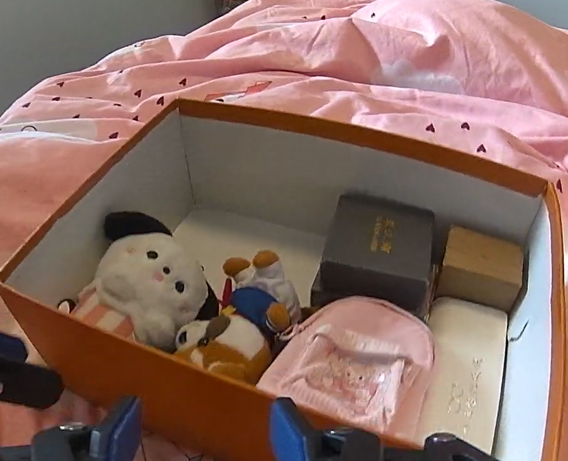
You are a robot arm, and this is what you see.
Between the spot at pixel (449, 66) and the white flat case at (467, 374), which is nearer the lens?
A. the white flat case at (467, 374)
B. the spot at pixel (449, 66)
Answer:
A. the white flat case at (467, 374)
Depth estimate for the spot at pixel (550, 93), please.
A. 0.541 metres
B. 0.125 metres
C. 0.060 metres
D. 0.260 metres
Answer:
A. 0.541 metres
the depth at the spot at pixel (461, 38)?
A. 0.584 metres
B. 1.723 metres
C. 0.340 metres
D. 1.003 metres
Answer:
A. 0.584 metres
